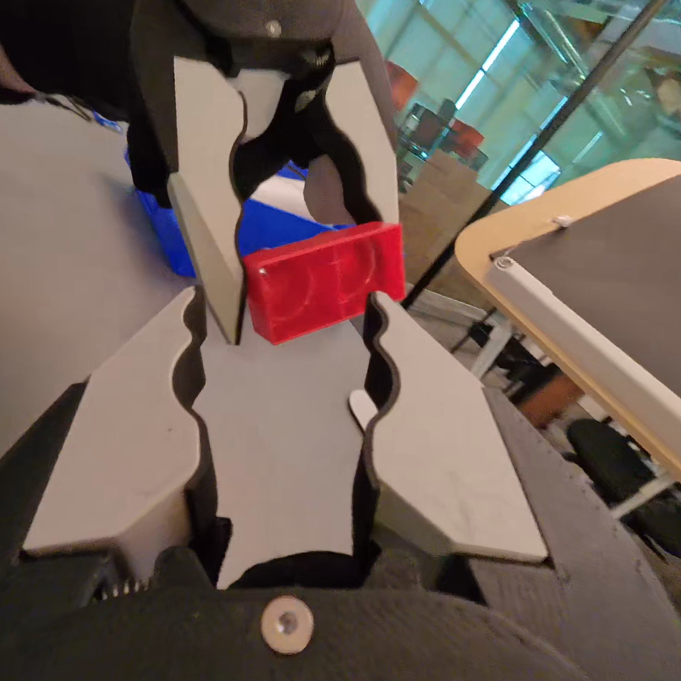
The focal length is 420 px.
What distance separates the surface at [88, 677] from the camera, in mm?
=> 42 millimetres
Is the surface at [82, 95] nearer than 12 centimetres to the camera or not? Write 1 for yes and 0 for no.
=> 0
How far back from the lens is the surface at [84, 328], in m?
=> 0.277 metres
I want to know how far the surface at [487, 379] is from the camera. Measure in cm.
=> 302.6 centimetres
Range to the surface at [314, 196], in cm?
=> 22.3 centimetres
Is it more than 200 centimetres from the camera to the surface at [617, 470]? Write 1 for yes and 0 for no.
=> 0
